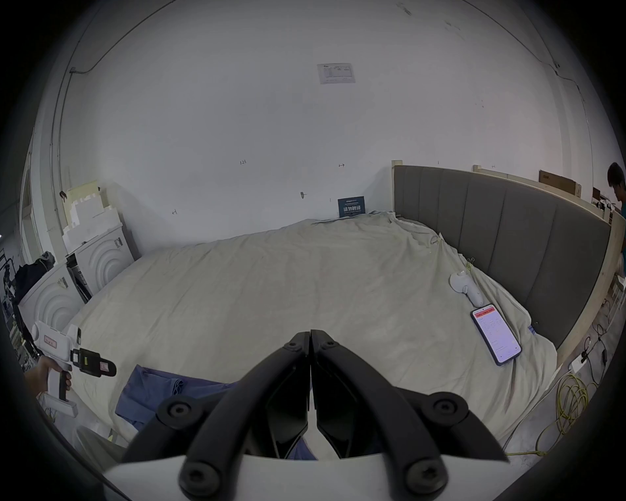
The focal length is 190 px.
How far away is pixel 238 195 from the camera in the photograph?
114.5 centimetres

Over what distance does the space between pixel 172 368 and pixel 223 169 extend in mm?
1143

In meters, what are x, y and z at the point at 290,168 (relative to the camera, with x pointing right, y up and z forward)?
(-0.138, 0.510, 1.094)

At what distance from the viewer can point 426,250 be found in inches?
23.84

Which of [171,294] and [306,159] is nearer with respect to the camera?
[171,294]

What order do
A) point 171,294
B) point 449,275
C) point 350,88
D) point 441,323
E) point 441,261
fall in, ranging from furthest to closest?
1. point 350,88
2. point 171,294
3. point 441,261
4. point 449,275
5. point 441,323

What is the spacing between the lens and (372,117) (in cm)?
95.9

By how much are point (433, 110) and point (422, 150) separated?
34.9 cm

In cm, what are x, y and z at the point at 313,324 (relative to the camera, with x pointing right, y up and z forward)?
(0.1, -17.9, 43.2)

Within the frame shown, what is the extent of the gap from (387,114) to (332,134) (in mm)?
404

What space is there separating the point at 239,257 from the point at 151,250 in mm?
1178

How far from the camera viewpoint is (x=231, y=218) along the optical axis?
1206mm

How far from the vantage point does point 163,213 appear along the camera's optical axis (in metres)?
1.153

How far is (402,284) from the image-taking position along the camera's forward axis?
1.606 feet

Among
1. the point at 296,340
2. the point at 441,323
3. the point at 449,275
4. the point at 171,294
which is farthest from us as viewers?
the point at 171,294

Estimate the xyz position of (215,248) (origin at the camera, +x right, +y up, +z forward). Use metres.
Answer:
(-0.574, 0.010, 1.009)

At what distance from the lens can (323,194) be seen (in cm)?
117.2

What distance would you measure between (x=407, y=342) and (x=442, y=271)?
0.286 metres

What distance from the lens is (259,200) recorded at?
45.97 inches

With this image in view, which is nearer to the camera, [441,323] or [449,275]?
[441,323]

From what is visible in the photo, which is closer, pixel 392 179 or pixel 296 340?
pixel 296 340

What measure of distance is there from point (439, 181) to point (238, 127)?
3.768ft

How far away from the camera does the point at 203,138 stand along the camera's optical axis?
37.88 inches
